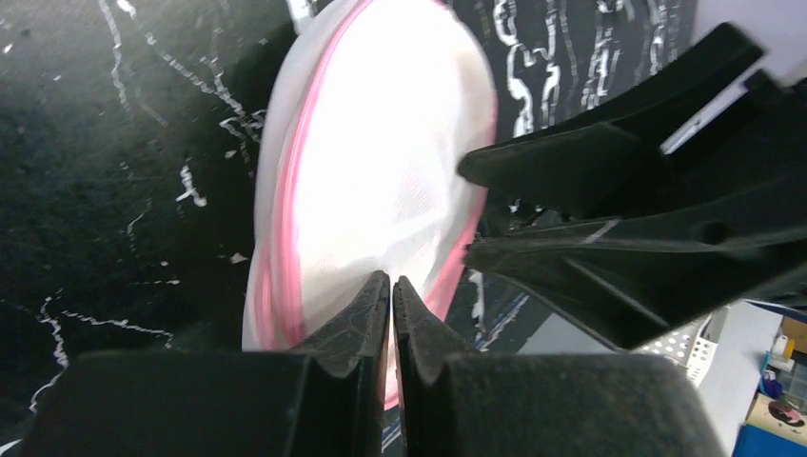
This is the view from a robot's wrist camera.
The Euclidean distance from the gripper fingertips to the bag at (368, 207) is 1.2 inches.
